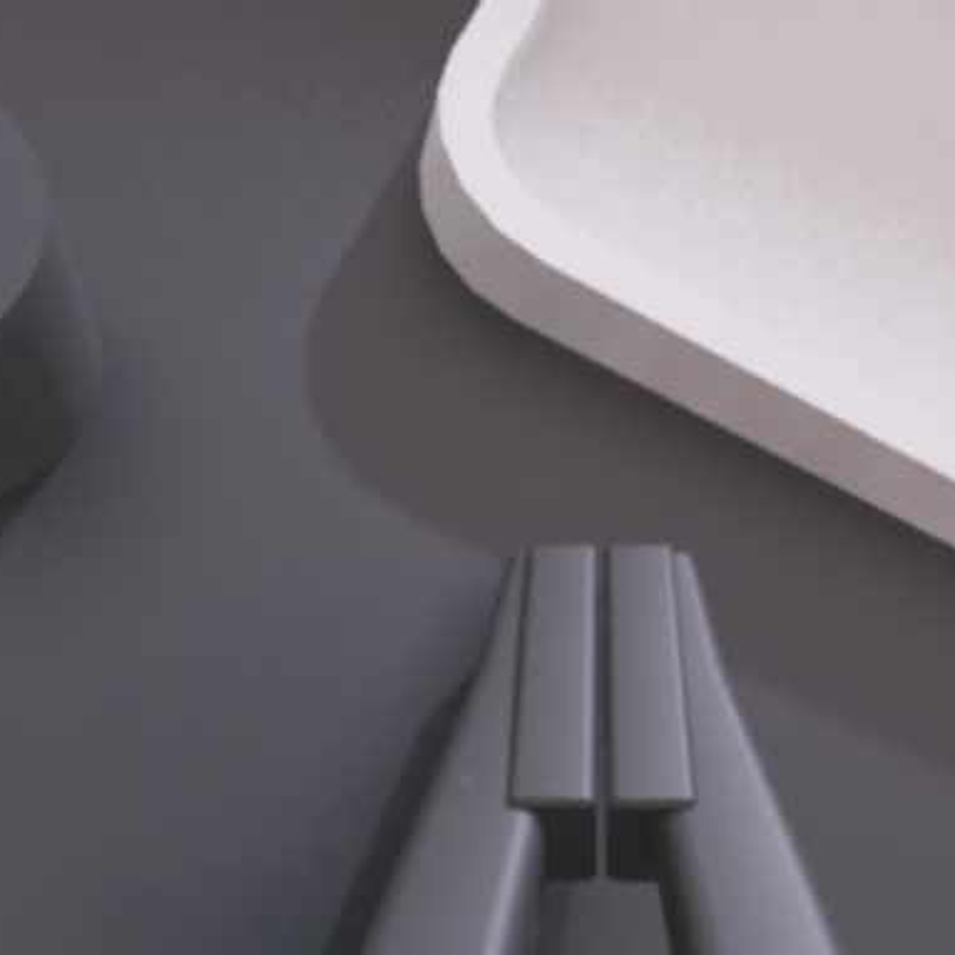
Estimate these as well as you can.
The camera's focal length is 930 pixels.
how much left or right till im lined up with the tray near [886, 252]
Right by 0.046 m.

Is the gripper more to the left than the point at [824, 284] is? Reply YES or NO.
YES.

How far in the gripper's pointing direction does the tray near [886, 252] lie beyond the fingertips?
0.063 m.

